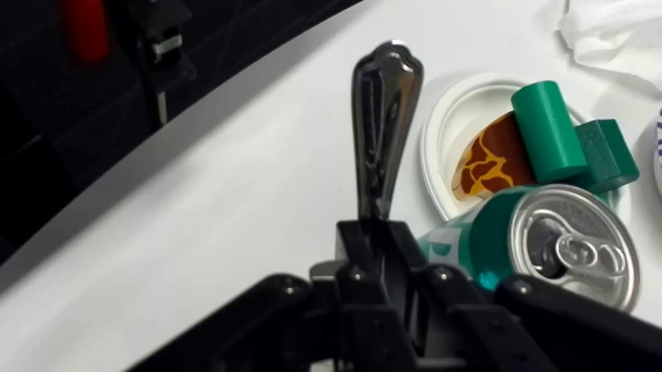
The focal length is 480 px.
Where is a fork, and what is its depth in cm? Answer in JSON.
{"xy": [384, 121], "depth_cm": 15.5}
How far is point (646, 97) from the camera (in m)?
0.389
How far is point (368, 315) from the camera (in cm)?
10.2
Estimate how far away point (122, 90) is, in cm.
119.2
